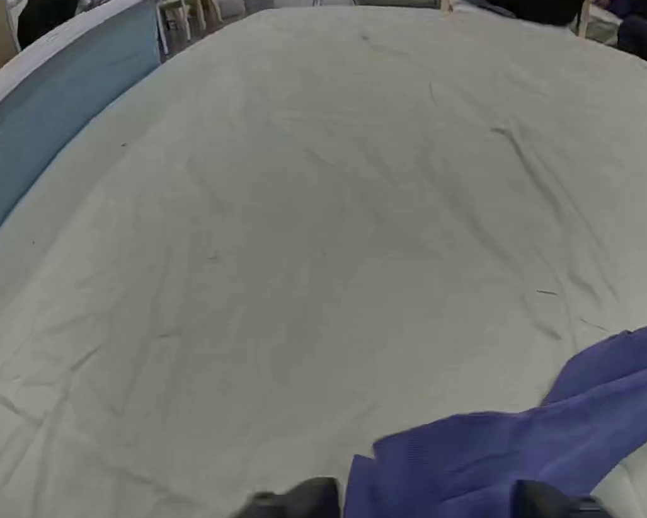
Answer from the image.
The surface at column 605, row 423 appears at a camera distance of 11.8 centimetres.
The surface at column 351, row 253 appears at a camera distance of 23.0 centimetres.
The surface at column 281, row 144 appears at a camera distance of 32.9 centimetres.
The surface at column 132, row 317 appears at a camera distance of 22.6 centimetres.
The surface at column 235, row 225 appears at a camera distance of 26.4 centimetres.
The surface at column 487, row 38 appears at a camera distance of 57.0 centimetres.
